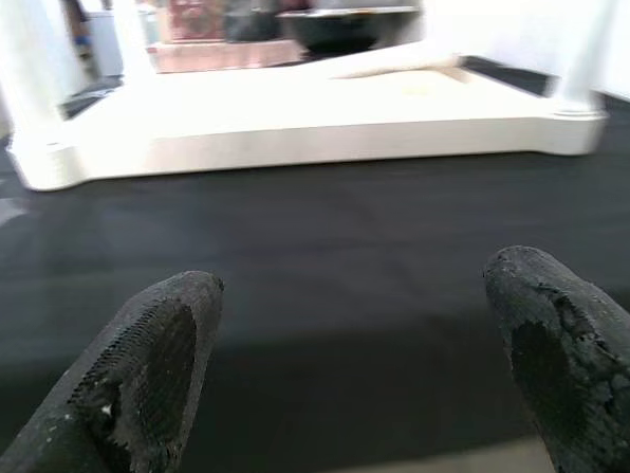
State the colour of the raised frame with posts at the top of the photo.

The frame is white.

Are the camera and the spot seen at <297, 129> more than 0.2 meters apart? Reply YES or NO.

YES.

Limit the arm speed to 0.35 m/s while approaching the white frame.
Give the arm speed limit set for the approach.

0.35 m/s

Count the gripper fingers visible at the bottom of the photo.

There are two gripper fingers.

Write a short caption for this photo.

Gripper facing a white frame on a dark surface

